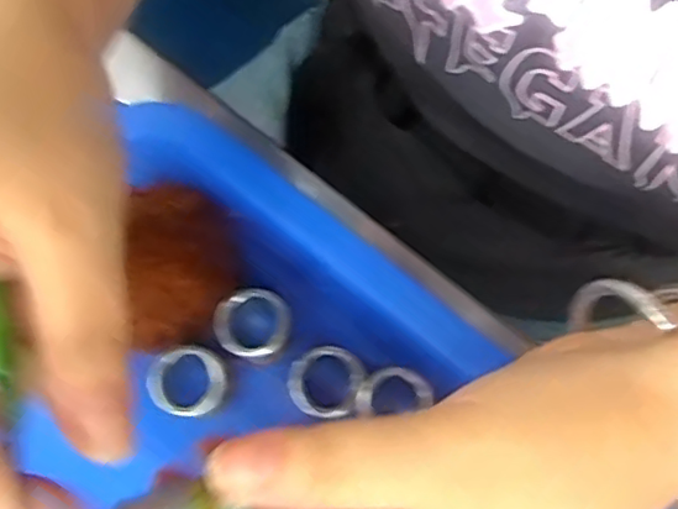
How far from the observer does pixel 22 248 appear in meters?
0.15

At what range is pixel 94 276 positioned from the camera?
6.14 inches

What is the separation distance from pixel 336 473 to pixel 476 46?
14.0 centimetres

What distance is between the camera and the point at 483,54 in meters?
0.22

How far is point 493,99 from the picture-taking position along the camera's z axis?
248 mm

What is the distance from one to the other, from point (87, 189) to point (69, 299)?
0.03m

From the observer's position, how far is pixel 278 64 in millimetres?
486

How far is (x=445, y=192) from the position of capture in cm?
34.5

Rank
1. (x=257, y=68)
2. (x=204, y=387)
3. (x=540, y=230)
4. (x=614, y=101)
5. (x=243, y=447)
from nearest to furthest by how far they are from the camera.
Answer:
(x=243, y=447), (x=614, y=101), (x=204, y=387), (x=540, y=230), (x=257, y=68)

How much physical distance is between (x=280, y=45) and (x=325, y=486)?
0.40m

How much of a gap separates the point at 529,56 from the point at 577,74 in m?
0.02

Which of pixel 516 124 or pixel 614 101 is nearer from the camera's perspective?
pixel 614 101

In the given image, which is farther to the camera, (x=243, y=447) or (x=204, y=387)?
(x=204, y=387)

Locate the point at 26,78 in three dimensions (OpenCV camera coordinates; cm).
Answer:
(-6.9, -3.9, 15.8)

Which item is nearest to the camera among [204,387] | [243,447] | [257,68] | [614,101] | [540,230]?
[243,447]

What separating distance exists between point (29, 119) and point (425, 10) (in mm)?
135

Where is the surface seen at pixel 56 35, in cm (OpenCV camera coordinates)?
(-6.7, -5.2, 16.8)

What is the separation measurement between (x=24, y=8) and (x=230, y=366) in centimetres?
12.5

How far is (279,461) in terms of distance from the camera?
157mm

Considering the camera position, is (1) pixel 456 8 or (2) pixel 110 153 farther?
(1) pixel 456 8

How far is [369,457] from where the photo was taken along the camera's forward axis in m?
0.16

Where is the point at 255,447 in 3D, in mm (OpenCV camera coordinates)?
(-19, 43, 158)

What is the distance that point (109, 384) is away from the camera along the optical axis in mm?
155
